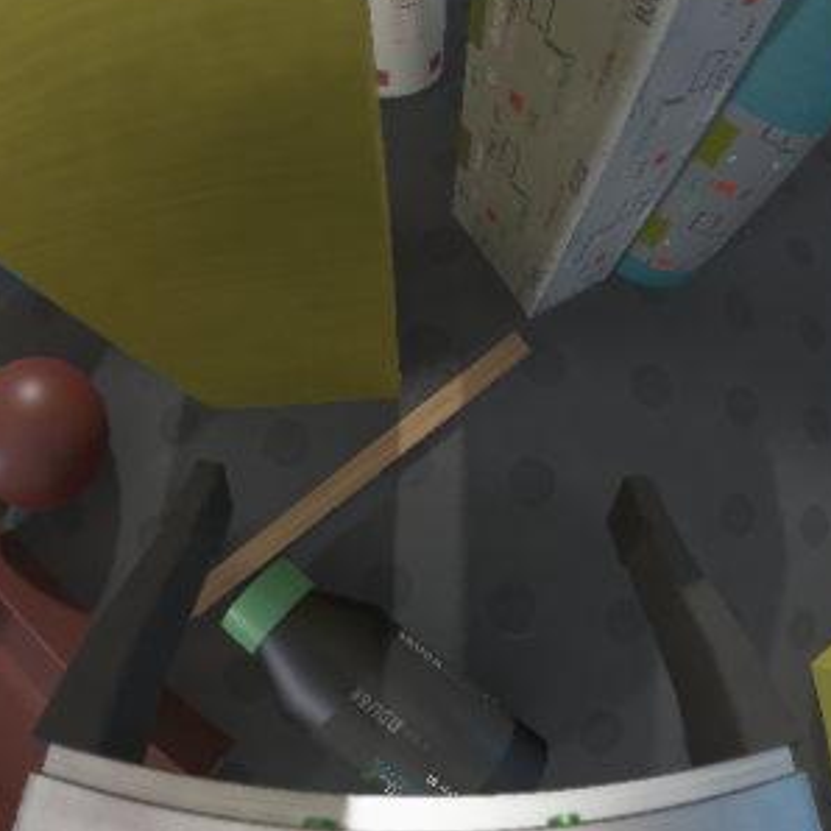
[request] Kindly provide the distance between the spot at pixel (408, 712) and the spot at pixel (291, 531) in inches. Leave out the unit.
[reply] 3.0
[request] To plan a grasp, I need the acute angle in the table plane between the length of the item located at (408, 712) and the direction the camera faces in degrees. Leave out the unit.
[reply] 51
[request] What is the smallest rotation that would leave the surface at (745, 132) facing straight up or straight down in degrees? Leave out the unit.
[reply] 90
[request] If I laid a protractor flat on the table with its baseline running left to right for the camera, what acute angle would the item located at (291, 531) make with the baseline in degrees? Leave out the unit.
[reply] 39
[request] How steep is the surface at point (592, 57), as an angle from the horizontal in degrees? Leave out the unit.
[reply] 90
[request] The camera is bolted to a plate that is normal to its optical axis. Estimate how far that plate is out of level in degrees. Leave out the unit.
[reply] 13
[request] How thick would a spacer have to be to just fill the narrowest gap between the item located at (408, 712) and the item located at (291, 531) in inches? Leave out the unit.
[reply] 0.3
